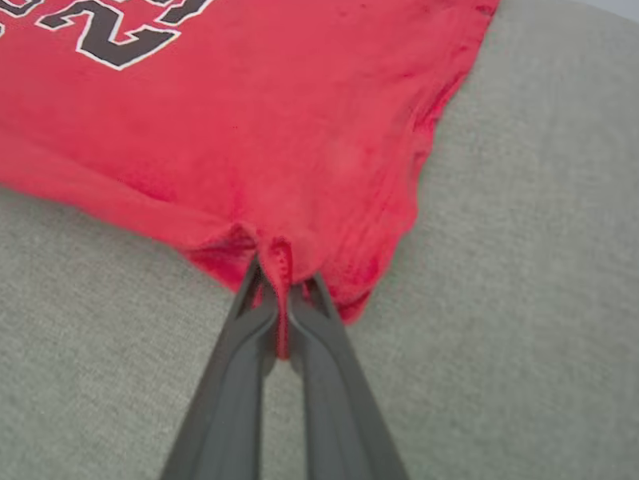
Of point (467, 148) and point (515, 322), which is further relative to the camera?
point (467, 148)

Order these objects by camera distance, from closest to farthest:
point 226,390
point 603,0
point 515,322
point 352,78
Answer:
point 226,390 < point 515,322 < point 352,78 < point 603,0

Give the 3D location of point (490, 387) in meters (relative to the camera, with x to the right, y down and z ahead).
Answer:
(0.067, 0.058, 0.161)

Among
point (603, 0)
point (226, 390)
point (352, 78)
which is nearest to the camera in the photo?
point (226, 390)

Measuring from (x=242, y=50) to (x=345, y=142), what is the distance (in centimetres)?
8.2

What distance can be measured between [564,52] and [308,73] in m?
0.176

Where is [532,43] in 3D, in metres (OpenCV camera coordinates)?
(0.137, -0.127, 0.262)

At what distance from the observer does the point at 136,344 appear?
0.150m

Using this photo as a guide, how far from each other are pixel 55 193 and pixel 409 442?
171 mm

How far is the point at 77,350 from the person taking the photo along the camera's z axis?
14.6 centimetres

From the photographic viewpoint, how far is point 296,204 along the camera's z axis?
0.160 m

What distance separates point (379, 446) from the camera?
5.9 centimetres

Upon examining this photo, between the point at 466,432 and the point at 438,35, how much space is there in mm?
213

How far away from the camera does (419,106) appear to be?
0.206m

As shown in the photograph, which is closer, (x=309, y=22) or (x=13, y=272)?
(x=13, y=272)

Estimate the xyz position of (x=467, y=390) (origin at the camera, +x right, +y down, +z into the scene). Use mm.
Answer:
(57, 59, 159)

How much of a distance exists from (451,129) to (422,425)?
0.146m

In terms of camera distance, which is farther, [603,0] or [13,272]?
[603,0]

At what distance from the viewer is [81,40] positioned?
0.652 ft

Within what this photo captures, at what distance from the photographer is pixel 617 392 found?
166mm

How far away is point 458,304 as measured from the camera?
172 millimetres

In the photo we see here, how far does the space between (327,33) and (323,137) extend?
7.9 cm

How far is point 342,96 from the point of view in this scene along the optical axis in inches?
7.82
